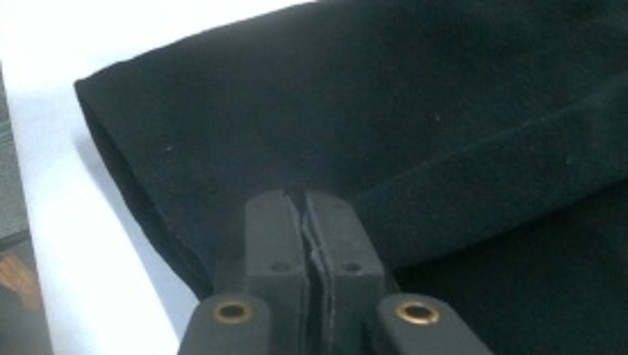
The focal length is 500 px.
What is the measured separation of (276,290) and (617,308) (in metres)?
0.123

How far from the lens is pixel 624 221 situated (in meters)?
0.180

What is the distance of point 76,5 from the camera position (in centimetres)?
28.0

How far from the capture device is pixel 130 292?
0.531ft

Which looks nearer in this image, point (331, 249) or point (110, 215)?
point (331, 249)

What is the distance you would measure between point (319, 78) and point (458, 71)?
2.30 inches

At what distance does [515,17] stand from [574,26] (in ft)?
0.082

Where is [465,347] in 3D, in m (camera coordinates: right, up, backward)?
(0.019, -0.022, -0.066)

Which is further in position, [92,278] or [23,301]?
[23,301]

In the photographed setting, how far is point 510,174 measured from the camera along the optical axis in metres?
0.176

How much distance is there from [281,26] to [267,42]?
12mm

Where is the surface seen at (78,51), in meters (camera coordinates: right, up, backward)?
(-0.125, 0.067, -0.251)

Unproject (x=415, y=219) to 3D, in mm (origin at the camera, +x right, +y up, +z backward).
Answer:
(31, -13, -161)

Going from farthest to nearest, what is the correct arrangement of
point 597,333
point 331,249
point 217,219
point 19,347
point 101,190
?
point 19,347, point 101,190, point 217,219, point 597,333, point 331,249

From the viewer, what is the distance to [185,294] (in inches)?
6.35

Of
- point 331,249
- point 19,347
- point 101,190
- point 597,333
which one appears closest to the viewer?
point 331,249

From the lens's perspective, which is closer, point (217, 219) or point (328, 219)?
point (328, 219)

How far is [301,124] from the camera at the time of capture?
7.78 inches

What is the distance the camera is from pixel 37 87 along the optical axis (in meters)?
0.232

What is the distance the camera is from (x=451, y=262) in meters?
0.167

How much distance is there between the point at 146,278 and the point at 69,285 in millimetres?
28

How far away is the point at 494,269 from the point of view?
0.166m

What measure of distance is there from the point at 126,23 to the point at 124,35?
0.45 inches
